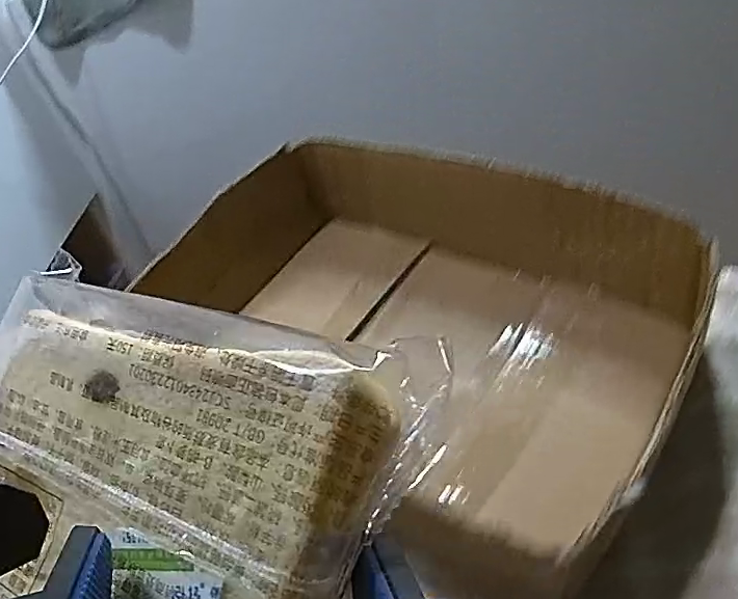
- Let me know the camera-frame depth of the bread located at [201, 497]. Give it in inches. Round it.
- 4 inches
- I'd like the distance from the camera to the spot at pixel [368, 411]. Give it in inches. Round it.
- 4 inches
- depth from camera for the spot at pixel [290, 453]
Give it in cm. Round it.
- 10 centimetres
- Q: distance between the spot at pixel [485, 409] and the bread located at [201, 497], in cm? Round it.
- 20 centimetres
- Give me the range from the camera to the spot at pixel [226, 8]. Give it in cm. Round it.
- 67 centimetres
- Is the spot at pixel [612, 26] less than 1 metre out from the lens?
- yes
